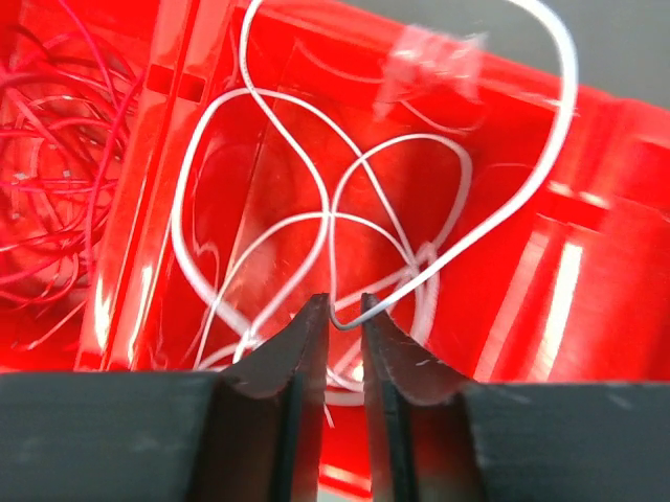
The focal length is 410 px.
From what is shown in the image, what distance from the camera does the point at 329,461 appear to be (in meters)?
0.172

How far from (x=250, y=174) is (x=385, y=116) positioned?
66 mm

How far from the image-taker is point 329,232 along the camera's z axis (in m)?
0.197

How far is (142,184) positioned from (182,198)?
12 millimetres

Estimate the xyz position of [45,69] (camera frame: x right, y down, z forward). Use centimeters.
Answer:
(-13.2, -8.1, 18.1)

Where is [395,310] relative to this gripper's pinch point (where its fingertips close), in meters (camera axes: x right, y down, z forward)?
(0.026, 0.010, 0.053)

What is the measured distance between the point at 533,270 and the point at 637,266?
116 mm

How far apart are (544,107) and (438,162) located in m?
0.078

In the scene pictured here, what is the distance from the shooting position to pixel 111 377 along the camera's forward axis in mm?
34

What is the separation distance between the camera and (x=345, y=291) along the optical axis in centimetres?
20.2

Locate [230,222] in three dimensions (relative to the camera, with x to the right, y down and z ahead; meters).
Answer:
(-0.048, -0.013, 0.180)

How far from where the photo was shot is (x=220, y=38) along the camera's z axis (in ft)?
0.373

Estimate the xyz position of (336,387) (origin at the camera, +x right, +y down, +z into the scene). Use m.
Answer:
(-0.002, 0.069, 0.206)

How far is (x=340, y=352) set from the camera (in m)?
0.205

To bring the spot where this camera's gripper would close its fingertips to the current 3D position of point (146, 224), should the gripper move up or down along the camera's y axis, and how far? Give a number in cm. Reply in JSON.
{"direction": "up", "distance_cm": 2.7}

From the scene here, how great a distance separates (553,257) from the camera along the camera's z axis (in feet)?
0.395

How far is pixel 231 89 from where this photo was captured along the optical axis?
0.427 feet

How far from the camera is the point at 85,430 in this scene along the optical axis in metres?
0.032

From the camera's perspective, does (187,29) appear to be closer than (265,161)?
Yes

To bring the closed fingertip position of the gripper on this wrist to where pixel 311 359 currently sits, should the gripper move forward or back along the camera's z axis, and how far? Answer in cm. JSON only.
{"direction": "back", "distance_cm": 6.2}

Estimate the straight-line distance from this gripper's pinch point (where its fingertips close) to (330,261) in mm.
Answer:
53

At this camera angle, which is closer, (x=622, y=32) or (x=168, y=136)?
(x=168, y=136)

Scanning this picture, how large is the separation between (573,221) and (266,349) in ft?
0.310

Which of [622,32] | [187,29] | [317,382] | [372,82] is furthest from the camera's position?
[622,32]

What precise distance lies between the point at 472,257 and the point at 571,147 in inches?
2.16

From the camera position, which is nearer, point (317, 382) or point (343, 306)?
point (317, 382)

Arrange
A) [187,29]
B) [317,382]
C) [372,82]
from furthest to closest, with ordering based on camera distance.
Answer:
[372,82]
[187,29]
[317,382]
